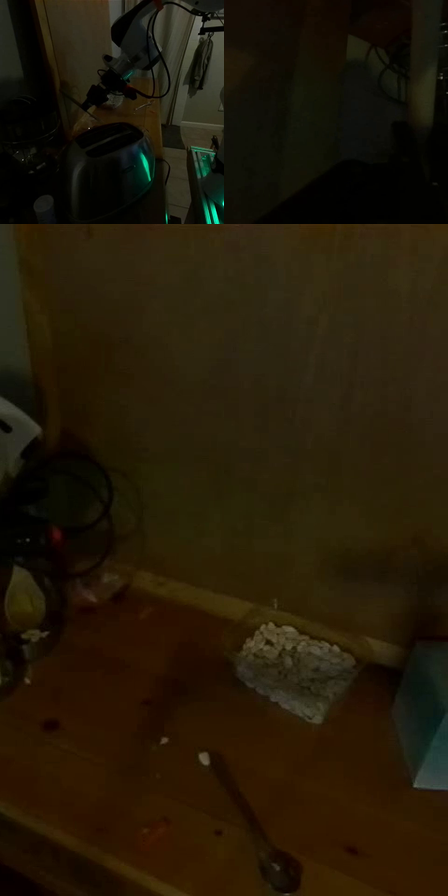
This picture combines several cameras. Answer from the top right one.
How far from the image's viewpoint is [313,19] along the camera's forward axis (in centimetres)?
26.0

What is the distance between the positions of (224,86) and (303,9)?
0.090 m

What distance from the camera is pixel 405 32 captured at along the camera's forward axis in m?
0.365

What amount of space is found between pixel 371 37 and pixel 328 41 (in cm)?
13.2

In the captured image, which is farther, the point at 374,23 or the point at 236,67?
the point at 374,23

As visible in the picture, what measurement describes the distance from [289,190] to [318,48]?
0.106 m

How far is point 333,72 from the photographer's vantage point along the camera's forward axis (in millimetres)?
256

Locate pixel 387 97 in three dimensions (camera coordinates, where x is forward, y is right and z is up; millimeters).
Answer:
(429, 67, 19)

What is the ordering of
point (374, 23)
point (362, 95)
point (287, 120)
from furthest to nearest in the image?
point (362, 95), point (374, 23), point (287, 120)

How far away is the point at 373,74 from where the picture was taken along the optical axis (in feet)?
1.377

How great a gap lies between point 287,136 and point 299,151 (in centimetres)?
1.3

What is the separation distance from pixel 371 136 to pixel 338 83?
6.13 inches

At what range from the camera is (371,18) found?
34.5 cm

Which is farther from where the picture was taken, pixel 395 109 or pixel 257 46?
pixel 395 109

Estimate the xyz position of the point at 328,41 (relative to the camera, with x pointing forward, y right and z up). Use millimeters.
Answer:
(262, -5, 55)

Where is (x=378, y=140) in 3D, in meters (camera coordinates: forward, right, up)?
(0.403, 0.051, -0.034)

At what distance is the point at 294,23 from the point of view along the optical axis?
0.248 m

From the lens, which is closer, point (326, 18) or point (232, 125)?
point (232, 125)

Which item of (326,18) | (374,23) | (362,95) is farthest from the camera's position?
(362,95)

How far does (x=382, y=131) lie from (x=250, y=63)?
22.7 centimetres

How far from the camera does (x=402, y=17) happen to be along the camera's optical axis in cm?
34.0

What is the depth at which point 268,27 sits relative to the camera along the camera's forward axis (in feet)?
0.774

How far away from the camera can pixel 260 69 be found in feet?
0.733
